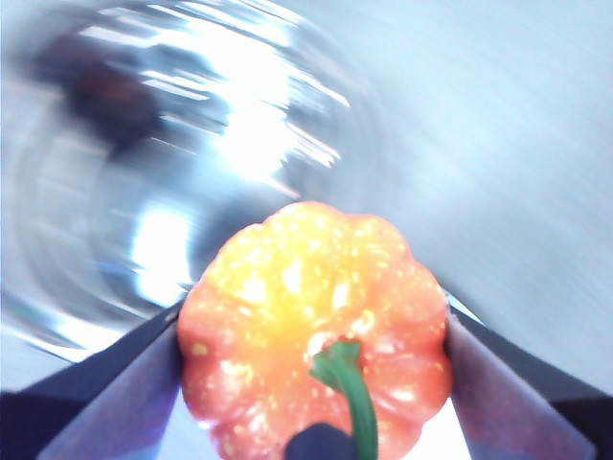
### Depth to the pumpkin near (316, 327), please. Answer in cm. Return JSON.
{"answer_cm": 10.0}

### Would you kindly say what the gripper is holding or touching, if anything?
The gripper appears to be holding an orange, pumpkin-like object with a green stem.

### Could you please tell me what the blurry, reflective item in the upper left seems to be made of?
Shiny metal

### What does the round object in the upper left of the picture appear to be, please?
It appears to be a bowl or a similar round dish, though it is blurred.

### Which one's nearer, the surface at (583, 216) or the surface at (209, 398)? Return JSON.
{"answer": "surface at (209, 398)"}

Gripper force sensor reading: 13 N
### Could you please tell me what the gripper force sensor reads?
The gripper force sensor reads 13 N.

